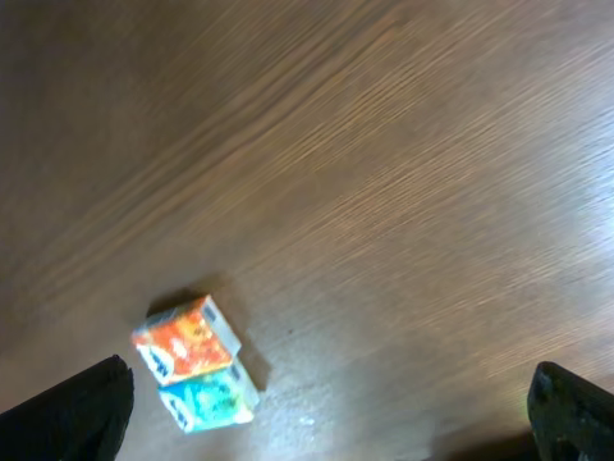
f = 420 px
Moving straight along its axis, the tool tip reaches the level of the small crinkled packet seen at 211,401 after 176 mm.
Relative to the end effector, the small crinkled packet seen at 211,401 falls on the left.
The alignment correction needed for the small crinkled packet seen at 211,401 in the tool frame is 97 mm to the left and 196 mm down.
